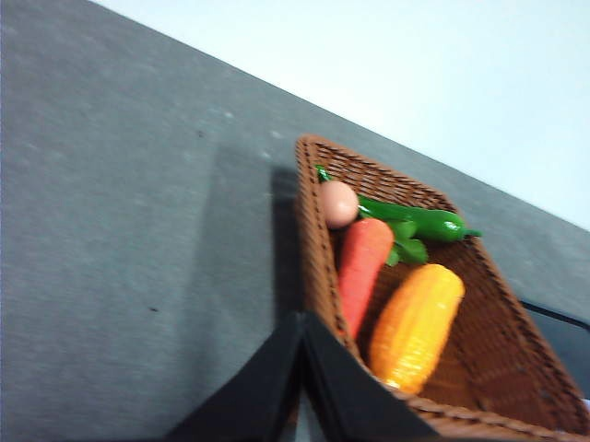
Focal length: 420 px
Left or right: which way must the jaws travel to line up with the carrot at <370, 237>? right
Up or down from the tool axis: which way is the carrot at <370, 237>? down
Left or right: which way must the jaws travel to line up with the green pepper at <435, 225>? right
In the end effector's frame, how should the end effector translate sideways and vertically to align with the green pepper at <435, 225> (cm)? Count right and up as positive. (12.9, -7.5)
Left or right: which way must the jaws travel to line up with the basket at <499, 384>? right
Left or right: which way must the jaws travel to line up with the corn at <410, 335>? right
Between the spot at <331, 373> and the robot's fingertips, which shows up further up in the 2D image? The robot's fingertips.
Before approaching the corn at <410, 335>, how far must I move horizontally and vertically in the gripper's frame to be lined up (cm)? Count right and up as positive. (6.7, -8.9)
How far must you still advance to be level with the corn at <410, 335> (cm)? 11.7
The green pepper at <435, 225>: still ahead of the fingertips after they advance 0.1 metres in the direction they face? Yes.
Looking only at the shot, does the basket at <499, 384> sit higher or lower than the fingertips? Lower.
